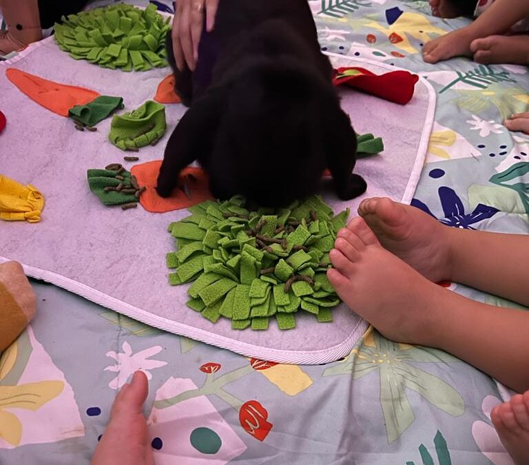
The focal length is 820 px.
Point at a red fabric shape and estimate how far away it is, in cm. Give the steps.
Location: (380, 83)
Edges: (335, 76), (414, 89)
Apparent span = √((414 - 335)² + (89 - 76)²) = 80 px
Real span ≈ 12.4 cm
Distance = focal length × real span / apparent span = 820 × 12.4 / 80 = 127.1 cm
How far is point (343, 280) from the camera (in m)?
0.910
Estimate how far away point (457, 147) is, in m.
1.196
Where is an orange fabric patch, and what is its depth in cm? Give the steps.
Location: (50, 91)
Edges: (5, 74), (90, 101)
Apparent span = √((90 - 5)² + (101 - 74)²) = 89 px
Real span ≈ 13.6 cm
Distance = focal length × real span / apparent span = 820 × 13.6 / 89 = 125.3 cm
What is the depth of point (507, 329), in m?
0.874
